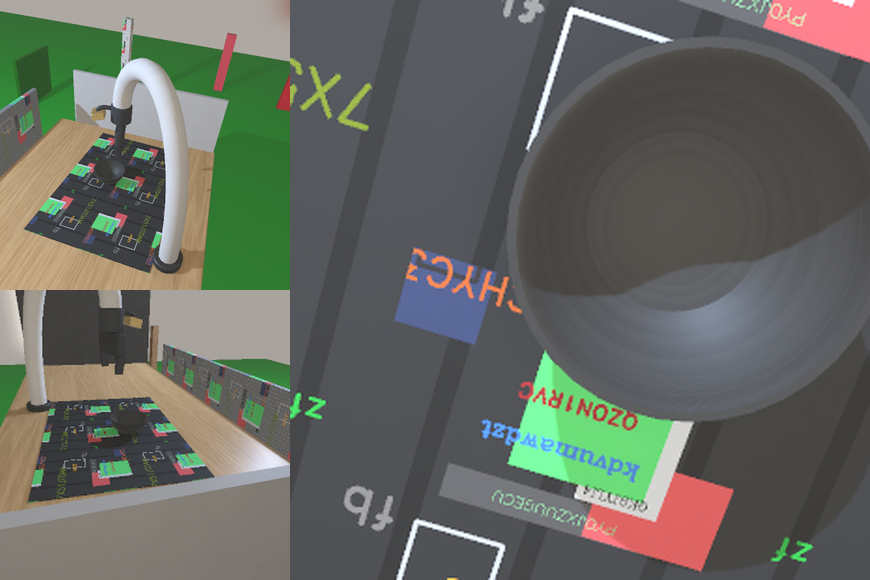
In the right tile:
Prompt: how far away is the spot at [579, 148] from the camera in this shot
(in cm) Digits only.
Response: 28.0

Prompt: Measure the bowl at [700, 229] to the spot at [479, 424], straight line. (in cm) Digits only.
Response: 11.2

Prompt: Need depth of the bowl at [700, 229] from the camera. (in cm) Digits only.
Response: 30.1

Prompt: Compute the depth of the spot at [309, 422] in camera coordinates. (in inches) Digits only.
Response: 12.3

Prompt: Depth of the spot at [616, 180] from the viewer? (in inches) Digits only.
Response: 11.6

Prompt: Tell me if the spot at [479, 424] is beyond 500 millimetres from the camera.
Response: No.

